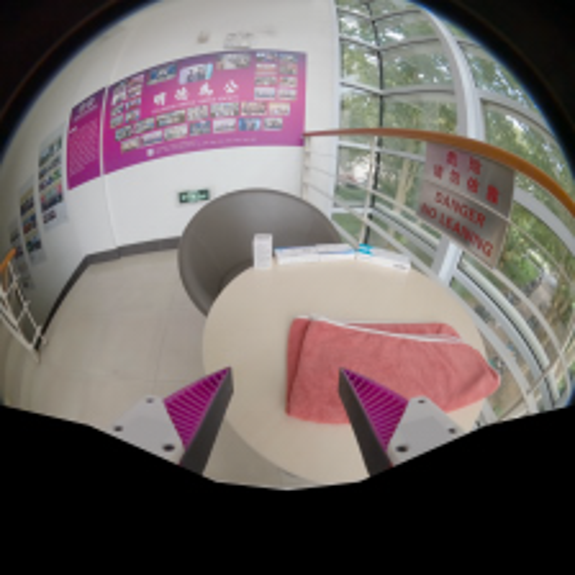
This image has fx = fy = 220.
whats closer to the camera the spot at pixel [288, 337] or the spot at pixel [376, 317]
(1) the spot at pixel [376, 317] (2) the spot at pixel [288, 337]
Answer:
2
whats closer to the camera the spot at pixel [327, 147] or the spot at pixel [247, 219]
(1) the spot at pixel [247, 219] (2) the spot at pixel [327, 147]
Answer:
1
whats closer to the camera the spot at pixel [129, 247] or the spot at pixel [378, 268]
(1) the spot at pixel [129, 247] (2) the spot at pixel [378, 268]
Answer:
2
In the actual world, the spot at pixel [378, 268] is how far from the spot at pixel [288, 337]?
(1) 34.7 cm (2) 18.6 cm
Answer:
1
Depth reading at the spot at pixel [160, 237]?
(1) 218.0 cm (2) 128.2 cm (3) 370.7 cm
Answer:
1
Please estimate how far the spot at pixel [327, 147] lies from the spot at pixel [160, 237].
(1) 429.2 cm (2) 205.0 cm
Answer:
2
